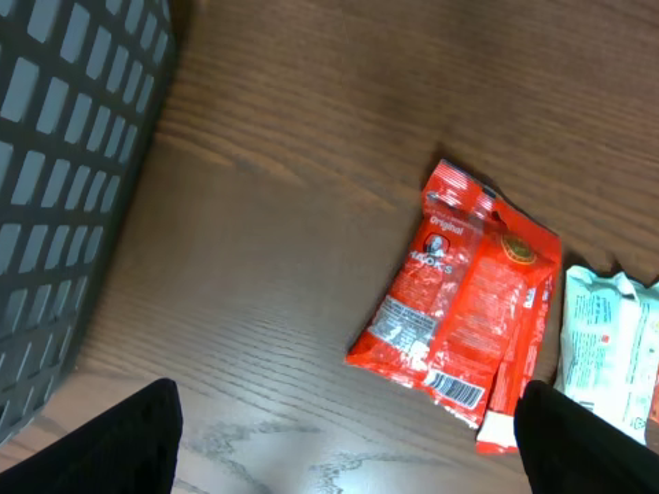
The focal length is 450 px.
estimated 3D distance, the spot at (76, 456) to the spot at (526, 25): 39.5 cm
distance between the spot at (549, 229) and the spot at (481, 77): 13.1 cm
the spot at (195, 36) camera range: 35.7 cm
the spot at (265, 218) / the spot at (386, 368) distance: 14.7 cm
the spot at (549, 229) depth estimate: 34.0 cm
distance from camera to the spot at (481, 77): 34.4 cm
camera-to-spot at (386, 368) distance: 32.5 cm
